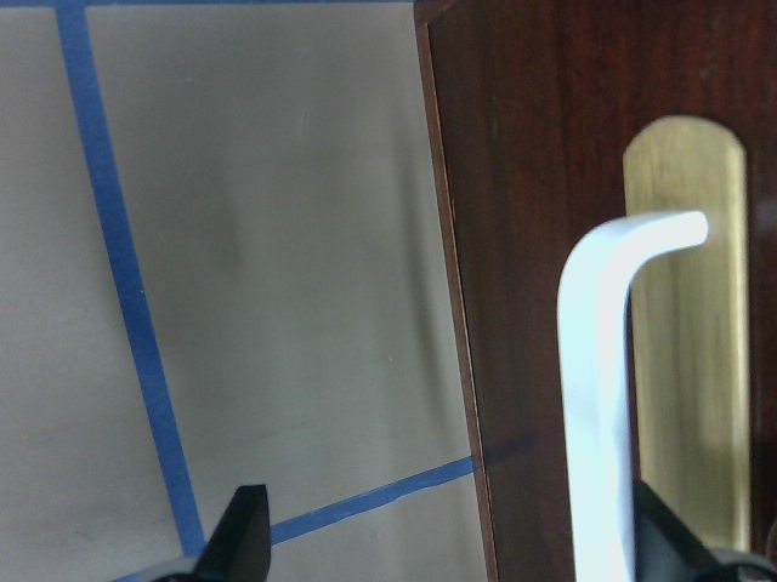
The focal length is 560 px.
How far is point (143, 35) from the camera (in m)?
0.218
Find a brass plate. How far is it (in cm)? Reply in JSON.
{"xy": [684, 164], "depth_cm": 13.1}
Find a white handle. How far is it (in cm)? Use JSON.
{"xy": [602, 266], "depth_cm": 12.5}
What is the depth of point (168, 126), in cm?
22.6
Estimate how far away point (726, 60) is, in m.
0.124
